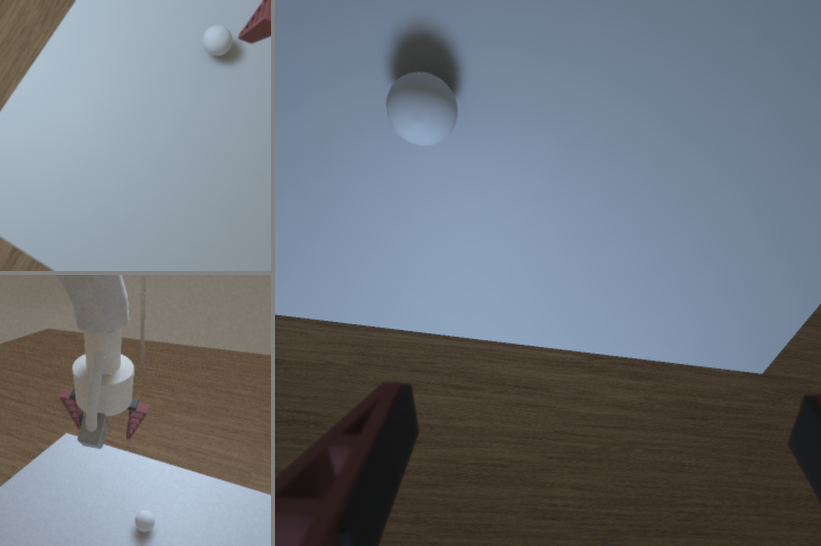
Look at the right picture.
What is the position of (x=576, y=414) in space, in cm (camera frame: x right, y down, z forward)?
(13.4, 66.2, 216.4)

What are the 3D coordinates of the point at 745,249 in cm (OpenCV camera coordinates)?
(17.1, -2.0, 40.5)

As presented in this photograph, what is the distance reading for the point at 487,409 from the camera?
2082mm

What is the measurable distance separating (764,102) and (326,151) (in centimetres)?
30.5

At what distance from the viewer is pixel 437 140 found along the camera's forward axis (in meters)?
0.284

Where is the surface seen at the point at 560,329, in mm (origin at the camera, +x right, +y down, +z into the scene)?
(12, 54, 446)

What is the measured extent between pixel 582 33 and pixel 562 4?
0.067 ft

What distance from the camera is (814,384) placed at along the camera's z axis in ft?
7.150

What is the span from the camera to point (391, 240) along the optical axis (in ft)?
1.202

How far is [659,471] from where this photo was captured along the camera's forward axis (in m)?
2.567

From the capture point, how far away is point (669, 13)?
0.930ft

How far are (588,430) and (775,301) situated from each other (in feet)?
6.401

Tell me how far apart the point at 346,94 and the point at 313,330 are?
161.0 centimetres

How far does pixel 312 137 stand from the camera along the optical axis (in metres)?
0.310

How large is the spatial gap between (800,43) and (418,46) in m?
0.244

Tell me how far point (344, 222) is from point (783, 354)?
2073mm

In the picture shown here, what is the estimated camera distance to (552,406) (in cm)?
210.9

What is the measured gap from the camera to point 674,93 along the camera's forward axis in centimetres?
31.5
